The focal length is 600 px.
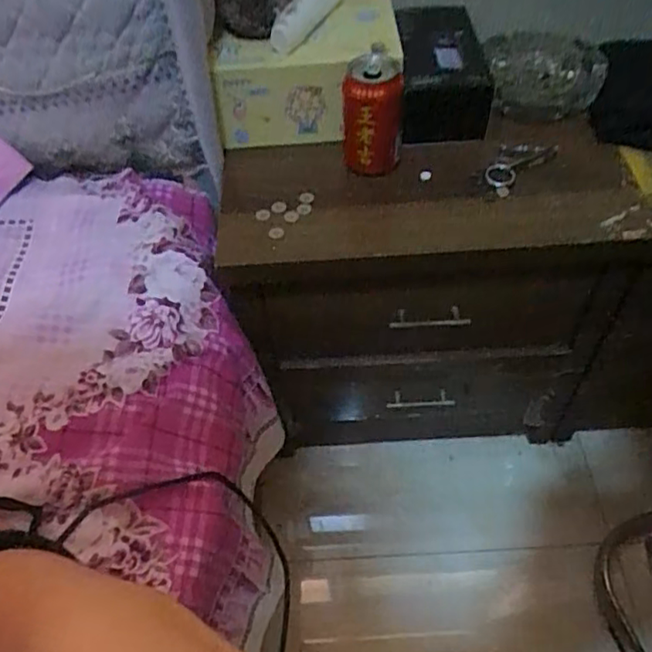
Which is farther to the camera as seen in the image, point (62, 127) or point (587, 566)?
point (587, 566)

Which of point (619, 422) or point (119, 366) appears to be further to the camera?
point (619, 422)

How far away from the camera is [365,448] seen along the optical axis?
0.98 metres

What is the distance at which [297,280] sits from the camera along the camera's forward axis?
63.7 cm

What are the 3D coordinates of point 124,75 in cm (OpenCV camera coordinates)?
(-20.5, -25.6, 61.6)

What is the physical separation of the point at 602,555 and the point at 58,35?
3.026 ft

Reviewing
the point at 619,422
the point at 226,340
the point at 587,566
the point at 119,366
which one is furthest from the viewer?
the point at 619,422

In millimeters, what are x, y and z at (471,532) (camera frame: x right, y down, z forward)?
(219, 311, 910)

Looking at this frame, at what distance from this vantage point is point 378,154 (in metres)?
0.66

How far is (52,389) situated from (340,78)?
402 millimetres

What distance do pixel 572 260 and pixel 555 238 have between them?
0.098ft

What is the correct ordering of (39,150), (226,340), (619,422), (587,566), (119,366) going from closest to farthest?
(119,366) → (226,340) → (39,150) → (587,566) → (619,422)

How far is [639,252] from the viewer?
2.037 feet

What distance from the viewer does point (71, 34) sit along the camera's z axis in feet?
1.93

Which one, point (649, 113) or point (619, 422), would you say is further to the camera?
point (619, 422)

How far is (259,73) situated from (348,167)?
5.68 inches

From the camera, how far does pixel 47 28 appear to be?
58.6 centimetres

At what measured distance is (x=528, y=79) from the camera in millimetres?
749

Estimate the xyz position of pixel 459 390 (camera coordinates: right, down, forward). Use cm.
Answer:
(18.5, 9.0, 83.9)

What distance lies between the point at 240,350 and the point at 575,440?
60.7 cm

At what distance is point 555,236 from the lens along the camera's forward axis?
621 mm

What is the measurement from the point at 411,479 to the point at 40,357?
1.985ft

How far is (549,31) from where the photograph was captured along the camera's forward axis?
2.585 ft
